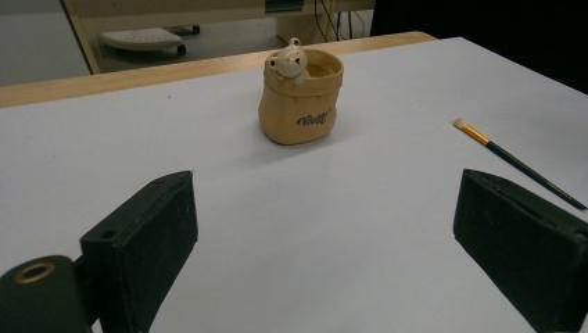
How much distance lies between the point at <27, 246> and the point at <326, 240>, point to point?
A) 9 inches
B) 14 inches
A)
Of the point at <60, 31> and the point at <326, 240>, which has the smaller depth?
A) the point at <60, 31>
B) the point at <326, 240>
B)
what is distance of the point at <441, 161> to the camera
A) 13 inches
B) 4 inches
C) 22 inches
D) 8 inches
A)
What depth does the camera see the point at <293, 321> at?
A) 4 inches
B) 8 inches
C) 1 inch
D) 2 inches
B)
